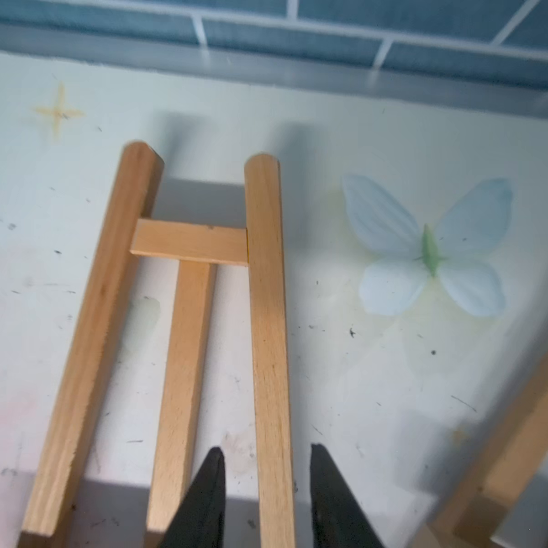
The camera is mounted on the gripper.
the corner easel at [134, 236] left-right offset from the jaws	left 69 millimeters
the corner easel at [134, 236] depth along approach from fingertips	98 millimeters
the corner easel at [134, 236] up/down from approach axis (gripper frame)	up 35 millimeters
